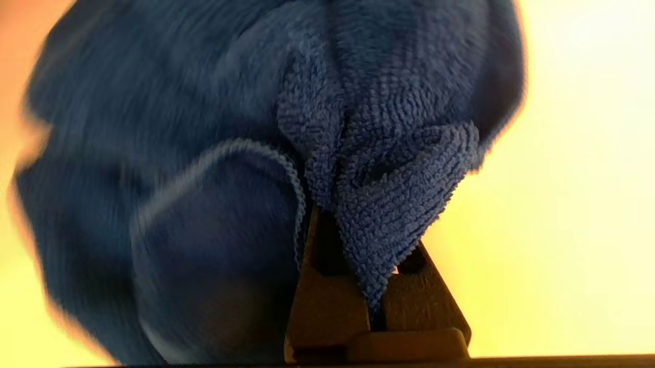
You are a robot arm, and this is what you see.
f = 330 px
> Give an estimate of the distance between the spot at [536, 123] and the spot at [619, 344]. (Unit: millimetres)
Approximately 91 millimetres.
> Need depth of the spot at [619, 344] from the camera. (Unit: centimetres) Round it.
Maybe 13 centimetres.
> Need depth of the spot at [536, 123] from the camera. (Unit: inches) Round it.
Roughly 5 inches from the viewpoint.
